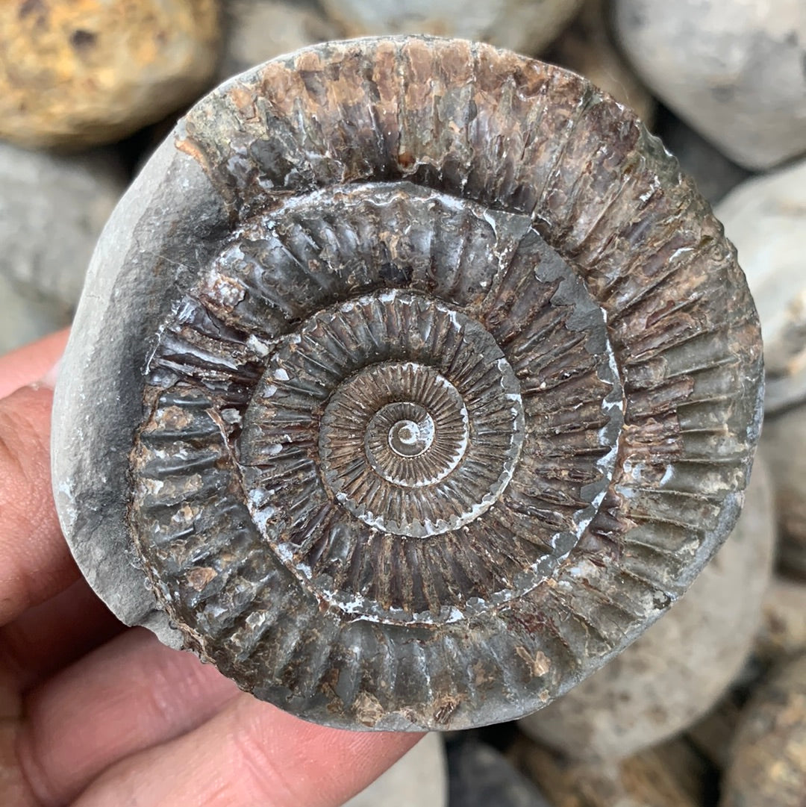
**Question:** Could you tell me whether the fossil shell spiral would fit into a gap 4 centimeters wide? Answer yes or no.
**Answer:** No.

